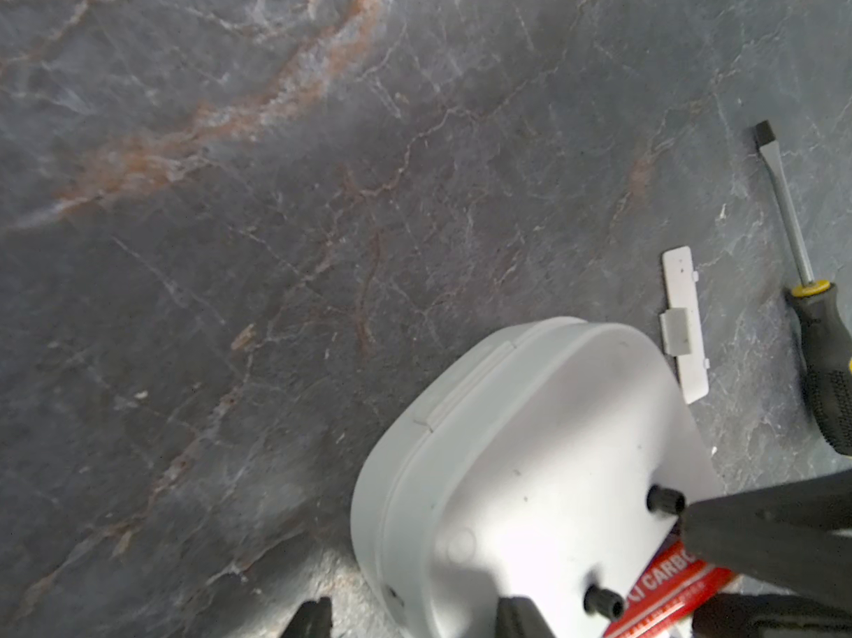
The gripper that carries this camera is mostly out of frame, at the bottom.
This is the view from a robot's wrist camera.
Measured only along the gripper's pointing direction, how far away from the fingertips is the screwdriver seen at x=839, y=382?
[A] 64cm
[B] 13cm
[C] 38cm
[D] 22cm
[B] 13cm

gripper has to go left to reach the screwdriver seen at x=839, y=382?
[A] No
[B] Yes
[A] No

